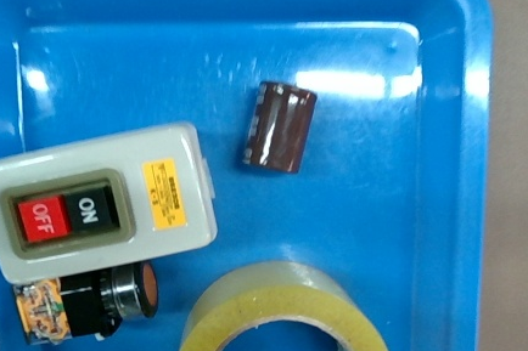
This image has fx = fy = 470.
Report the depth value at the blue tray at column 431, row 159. Roughly 25.3cm.
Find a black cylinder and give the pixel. column 108, row 295
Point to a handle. No handle in view, so I can't say.
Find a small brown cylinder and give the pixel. column 279, row 126
